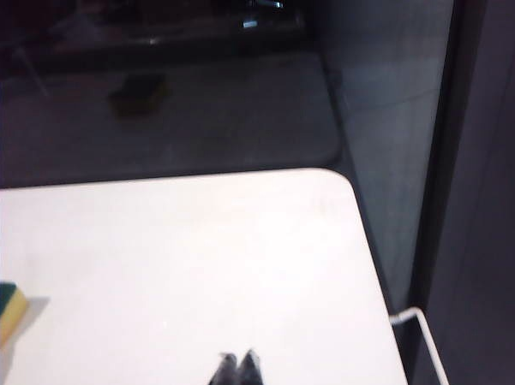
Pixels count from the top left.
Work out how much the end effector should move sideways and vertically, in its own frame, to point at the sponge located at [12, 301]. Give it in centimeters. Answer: 20.8 centimeters to the left, then 14.9 centimeters down.
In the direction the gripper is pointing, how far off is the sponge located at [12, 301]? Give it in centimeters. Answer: 16.0 centimeters.
